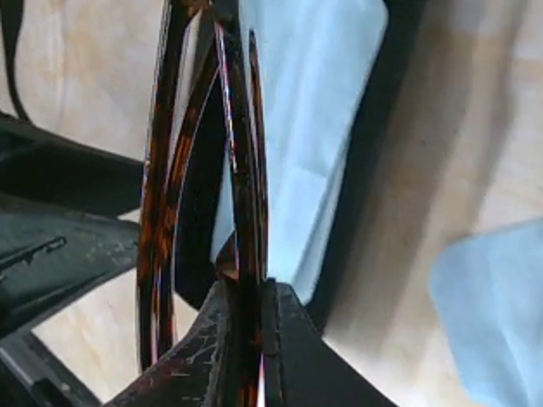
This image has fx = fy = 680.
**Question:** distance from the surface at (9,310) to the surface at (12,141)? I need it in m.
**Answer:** 0.072 meters

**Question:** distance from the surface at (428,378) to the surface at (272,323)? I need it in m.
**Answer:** 0.144 meters

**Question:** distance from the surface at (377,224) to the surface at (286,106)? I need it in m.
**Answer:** 0.056 meters

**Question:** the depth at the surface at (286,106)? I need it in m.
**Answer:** 0.257 meters

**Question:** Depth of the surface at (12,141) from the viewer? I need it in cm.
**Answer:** 28.7 centimeters

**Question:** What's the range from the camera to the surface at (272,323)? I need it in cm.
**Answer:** 11.5 centimeters

